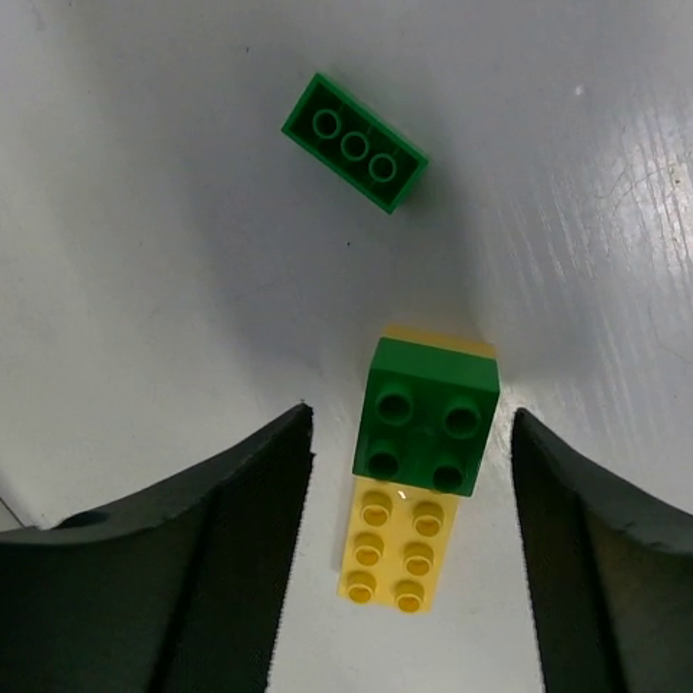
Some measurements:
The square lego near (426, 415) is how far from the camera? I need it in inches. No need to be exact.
5 in.
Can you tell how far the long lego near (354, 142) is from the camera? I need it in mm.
135 mm.
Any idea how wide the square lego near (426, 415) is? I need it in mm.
31 mm.
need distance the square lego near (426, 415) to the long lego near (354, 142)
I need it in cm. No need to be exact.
7 cm.
